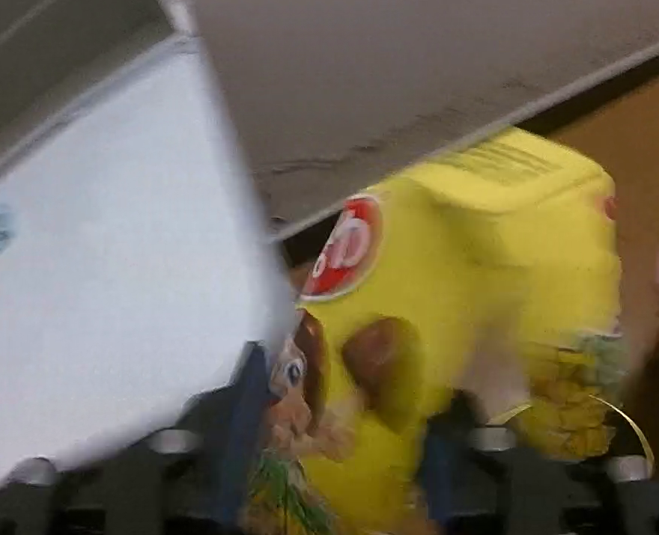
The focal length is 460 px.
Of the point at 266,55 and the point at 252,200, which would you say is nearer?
the point at 252,200

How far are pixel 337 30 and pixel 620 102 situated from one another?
83.2 cm

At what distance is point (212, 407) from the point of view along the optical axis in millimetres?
94

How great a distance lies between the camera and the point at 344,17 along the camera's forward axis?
2.258ft

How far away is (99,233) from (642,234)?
96.2 cm

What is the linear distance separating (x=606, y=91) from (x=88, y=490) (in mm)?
1290

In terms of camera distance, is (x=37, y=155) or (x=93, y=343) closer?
(x=93, y=343)

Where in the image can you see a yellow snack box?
[481, 277]

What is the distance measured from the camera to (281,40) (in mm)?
686

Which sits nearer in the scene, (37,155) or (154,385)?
(154,385)

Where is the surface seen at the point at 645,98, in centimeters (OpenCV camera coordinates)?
(86.5, -45.1, 97.9)

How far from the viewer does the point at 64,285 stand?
0.271 metres

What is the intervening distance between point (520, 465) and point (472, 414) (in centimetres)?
1.9

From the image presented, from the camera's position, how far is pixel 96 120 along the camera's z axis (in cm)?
40.7

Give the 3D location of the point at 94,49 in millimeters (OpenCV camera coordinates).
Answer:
(-343, -311, 550)

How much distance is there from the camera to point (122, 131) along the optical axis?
365 millimetres

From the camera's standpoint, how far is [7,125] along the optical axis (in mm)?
565

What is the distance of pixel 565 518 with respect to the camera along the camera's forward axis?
0.207 feet
